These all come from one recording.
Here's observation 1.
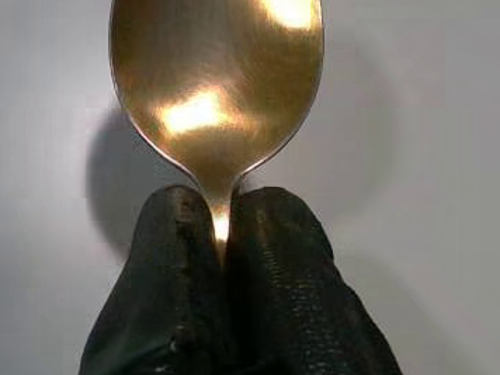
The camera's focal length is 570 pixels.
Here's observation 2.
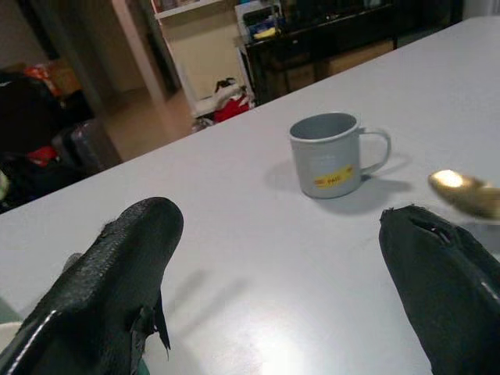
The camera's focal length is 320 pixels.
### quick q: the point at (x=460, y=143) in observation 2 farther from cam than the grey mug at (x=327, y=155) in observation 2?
yes

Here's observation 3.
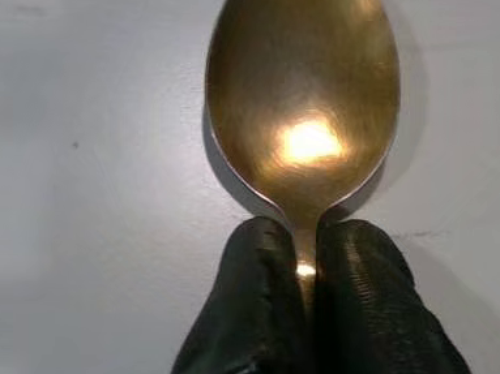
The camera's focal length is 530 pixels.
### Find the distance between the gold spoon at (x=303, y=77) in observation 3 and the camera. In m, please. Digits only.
0.113

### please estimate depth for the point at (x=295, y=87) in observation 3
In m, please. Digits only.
0.113

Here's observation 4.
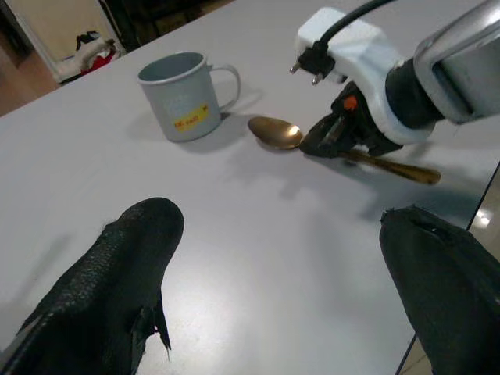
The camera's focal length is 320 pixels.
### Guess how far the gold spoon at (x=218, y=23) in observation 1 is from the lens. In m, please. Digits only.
0.114

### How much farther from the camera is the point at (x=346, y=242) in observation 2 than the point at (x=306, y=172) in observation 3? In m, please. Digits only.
0.196

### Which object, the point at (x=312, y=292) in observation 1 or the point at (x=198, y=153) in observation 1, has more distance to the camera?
point at (x=198, y=153) in observation 1

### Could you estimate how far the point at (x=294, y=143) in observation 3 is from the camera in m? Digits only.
0.111

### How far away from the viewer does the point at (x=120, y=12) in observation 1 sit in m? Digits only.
0.104

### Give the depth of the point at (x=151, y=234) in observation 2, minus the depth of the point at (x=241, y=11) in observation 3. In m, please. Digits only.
-0.034

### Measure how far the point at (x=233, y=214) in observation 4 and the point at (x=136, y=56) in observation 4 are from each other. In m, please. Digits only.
0.550

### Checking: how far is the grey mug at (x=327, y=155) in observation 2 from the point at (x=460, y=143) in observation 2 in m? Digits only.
0.193

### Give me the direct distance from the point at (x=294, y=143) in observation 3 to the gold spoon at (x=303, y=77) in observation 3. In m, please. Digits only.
0.015

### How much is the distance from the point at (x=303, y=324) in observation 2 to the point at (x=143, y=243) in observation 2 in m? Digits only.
0.203

